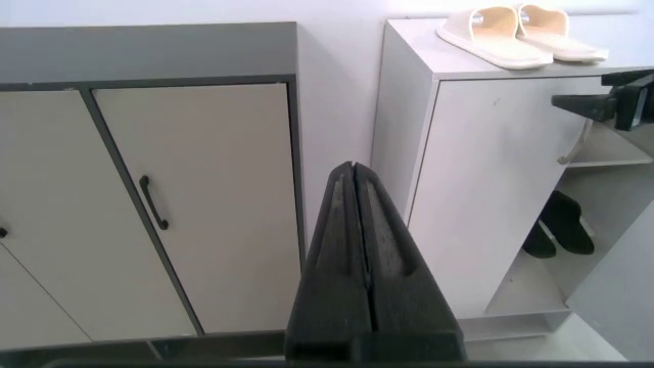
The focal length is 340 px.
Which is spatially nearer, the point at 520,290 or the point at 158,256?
the point at 158,256

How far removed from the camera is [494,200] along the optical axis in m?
0.56

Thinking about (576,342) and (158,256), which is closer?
(158,256)

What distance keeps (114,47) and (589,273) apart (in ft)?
3.36

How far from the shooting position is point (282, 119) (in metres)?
0.44

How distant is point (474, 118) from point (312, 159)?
1.365 feet

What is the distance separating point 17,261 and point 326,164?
610 millimetres

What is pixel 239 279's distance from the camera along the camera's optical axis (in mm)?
639

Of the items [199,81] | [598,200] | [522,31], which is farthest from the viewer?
[598,200]

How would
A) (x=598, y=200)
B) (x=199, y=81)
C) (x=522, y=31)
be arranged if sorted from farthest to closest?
(x=598, y=200)
(x=522, y=31)
(x=199, y=81)

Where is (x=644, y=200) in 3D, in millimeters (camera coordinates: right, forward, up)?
(606, 621, -22)

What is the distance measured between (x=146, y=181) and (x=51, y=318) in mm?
446

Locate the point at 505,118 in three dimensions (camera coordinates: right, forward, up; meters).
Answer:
(0.252, 0.460, 0.099)

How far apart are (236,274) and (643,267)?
79.2 cm

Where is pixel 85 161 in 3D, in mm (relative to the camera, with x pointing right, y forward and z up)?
(-330, 450, 39)

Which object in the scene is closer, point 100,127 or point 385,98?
point 100,127

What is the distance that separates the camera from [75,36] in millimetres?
534

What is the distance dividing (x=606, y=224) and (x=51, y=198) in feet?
3.37

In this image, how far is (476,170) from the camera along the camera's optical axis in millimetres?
514

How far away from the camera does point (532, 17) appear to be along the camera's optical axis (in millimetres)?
540

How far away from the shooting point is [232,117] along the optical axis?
0.43 meters

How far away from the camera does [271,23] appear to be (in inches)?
23.37

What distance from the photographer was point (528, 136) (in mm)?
483
